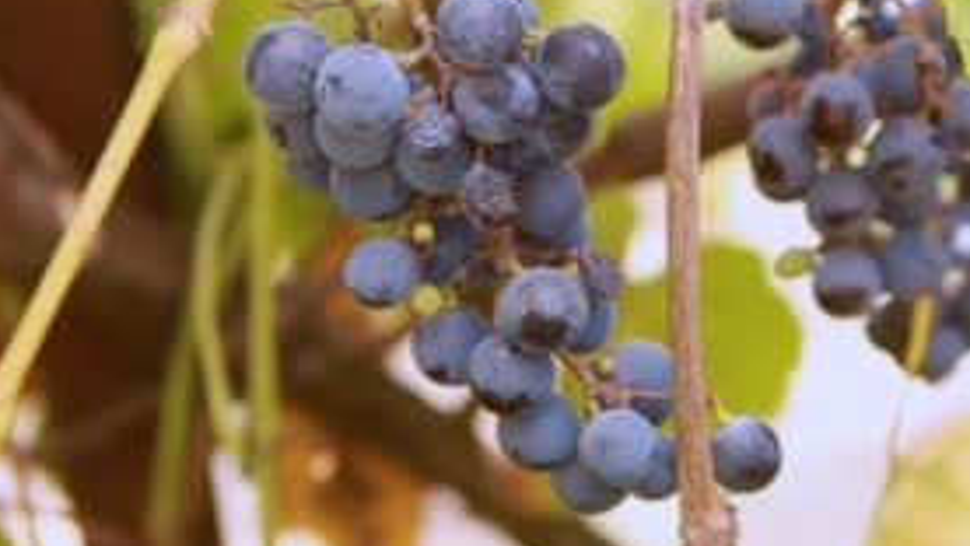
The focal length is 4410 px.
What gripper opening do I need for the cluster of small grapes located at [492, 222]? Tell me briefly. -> Close to 2.4 inches.
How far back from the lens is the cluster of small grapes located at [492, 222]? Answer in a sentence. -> The cluster of small grapes located at [492, 222] sits about 31.8 inches away.
